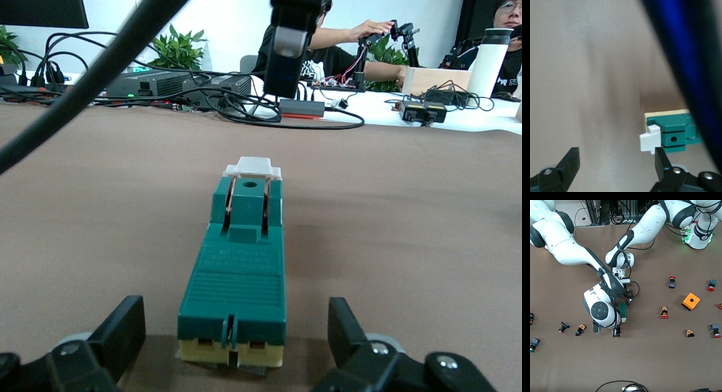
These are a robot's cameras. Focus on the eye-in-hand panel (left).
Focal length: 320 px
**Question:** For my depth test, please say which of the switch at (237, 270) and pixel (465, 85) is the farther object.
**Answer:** pixel (465, 85)

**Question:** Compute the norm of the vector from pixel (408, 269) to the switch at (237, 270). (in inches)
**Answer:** 4.8 inches

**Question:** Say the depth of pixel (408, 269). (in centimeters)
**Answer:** 20.6 centimeters

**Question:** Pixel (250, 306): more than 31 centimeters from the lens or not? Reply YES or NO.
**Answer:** NO

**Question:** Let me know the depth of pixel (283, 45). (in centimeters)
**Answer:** 23.7 centimeters

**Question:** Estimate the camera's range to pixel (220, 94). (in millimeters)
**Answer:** 643 millimeters

